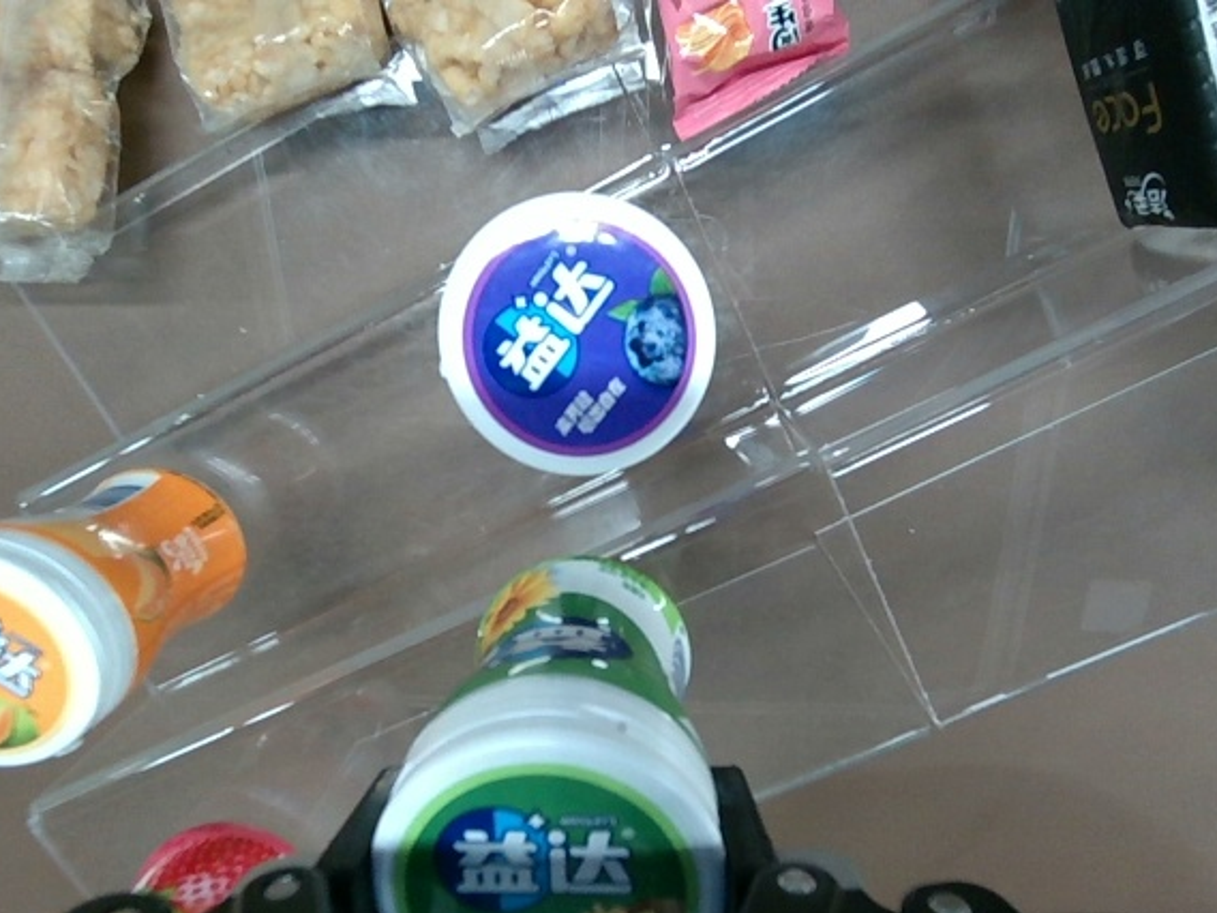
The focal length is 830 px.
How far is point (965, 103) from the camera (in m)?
0.297
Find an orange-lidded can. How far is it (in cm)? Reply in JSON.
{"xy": [52, 614], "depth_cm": 18.1}
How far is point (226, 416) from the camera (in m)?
0.338
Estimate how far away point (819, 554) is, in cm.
34.8
